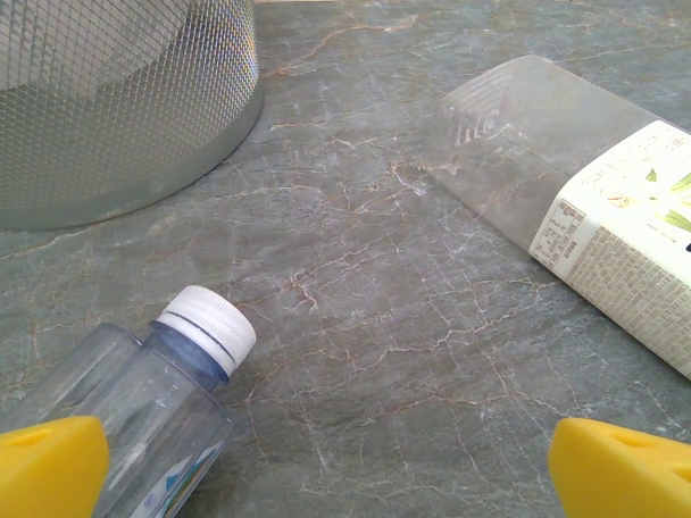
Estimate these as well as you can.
The white-green labelled bottle at pixel x=623, y=251 is positioned to the gripper's right.
Ignoring sideways offset, the white-green labelled bottle at pixel x=623, y=251 is ahead of the fingertips along the approach axis by three inches.
